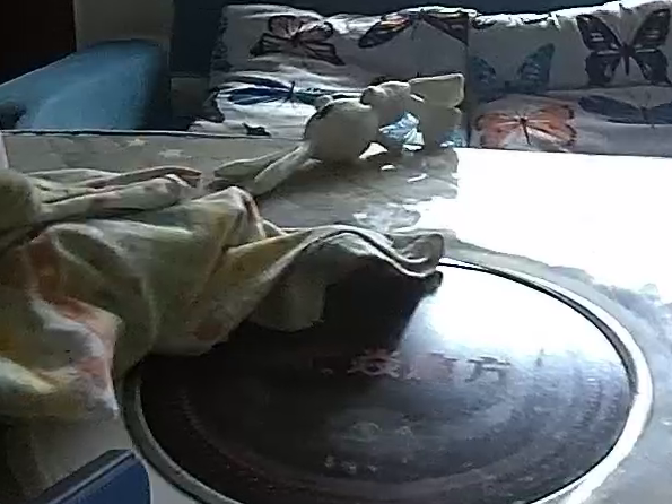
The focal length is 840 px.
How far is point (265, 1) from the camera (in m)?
1.910
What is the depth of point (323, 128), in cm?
62.3
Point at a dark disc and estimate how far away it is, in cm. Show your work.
Pixel: (461, 399)
Opposite edges: (140, 439), (633, 375)
Size in pixels = √((633 - 140)² + (439 - 375)²) = 497 px
True size ≈ 21.4 cm
Depth = focal length × true size / size in pixels = 840 × 21.4 / 497 = 36.2 cm
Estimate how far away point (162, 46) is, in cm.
192.8
